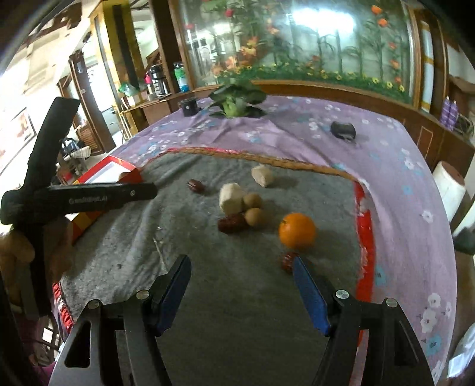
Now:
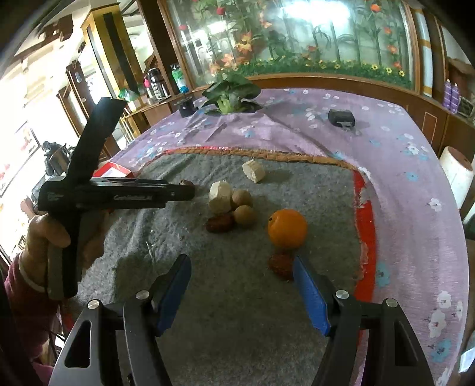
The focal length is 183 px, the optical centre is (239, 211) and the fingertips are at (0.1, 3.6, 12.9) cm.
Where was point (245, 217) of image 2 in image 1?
[256, 219]
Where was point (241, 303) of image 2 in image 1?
[254, 299]
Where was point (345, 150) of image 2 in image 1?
[347, 162]
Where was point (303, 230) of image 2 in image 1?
[312, 233]
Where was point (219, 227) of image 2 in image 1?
[230, 228]
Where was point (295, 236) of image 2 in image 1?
[305, 238]
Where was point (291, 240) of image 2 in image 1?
[302, 242]
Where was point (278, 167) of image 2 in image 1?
[285, 173]
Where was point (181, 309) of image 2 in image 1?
[193, 305]
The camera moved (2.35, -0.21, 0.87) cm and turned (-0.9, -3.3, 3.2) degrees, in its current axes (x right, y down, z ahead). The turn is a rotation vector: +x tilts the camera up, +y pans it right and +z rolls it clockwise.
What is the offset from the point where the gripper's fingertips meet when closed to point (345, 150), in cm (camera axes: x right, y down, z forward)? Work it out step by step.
In image 1: (347, 162)
Lens distortion: large, but it has little effect on this depth
With the camera's turn undone = (347, 162) rotated by (0.9, 3.3, -3.2) degrees = (359, 151)
Parallax in x = 359 - 345 = 14 px
Pixels from centre = 359 - 239 = 120 px
Depth = (focal length * move right - pixels from centre * move ahead) / parallax = (183 * 2.35 - 120 * 0.87) / 14 = (430.05 - 104.4) / 14 = 325.65 / 14 = 23.3 cm
Right of the camera ≈ 16.1 cm
Down from the camera ≈ -9.1 cm
From the fingertips = (right, down, depth) - fingertips = (16.1, -9.1, 23.3) - (0.1, 3.6, 12.9) = (16.0, -12.7, 10.4) cm
Would the fingertips close on that exact spot? no
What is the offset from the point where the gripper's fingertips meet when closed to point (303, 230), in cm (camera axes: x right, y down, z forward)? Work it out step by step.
In image 1: (312, 233)
Lens distortion: too large to triangulate
Estimated depth ≈ 13.9 cm
Right of the camera ≈ 5.1 cm
Down from the camera ≈ 1.5 cm
From the fingertips = (right, down, depth) - fingertips = (5.1, 1.5, 13.9) - (0.1, 3.6, 12.9) = (5.0, -2.1, 1.0) cm
Would the fingertips close on that exact spot? no
